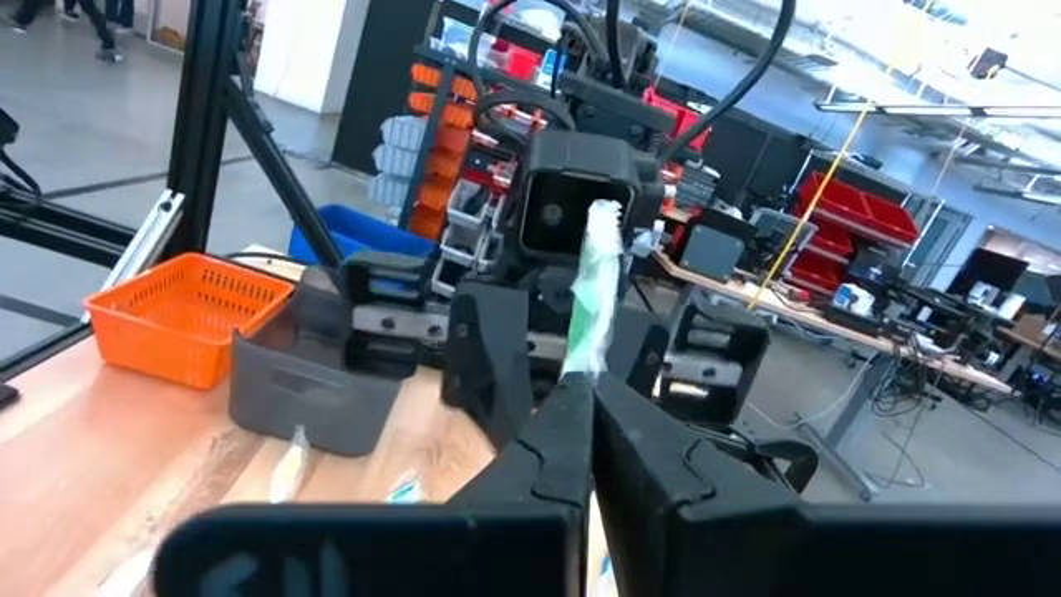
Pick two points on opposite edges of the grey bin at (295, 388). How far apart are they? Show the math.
Physical span ~ 12.7 cm
Edges: (234, 346), (397, 390)
Apparent span = sqrt((397 - 234)**2 + (390 - 346)**2) = 169 px
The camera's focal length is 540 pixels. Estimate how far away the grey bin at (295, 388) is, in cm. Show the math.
Depth = focal length * physical span / apparent span = 540 * 12.7 / 169 = 40.6 cm
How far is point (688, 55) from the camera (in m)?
4.91
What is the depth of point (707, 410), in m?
0.24
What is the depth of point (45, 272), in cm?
197.7
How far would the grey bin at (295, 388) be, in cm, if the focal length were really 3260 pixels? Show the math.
Depth = focal length * physical span / apparent span = 3260 * 12.7 / 169 = 245.0 cm
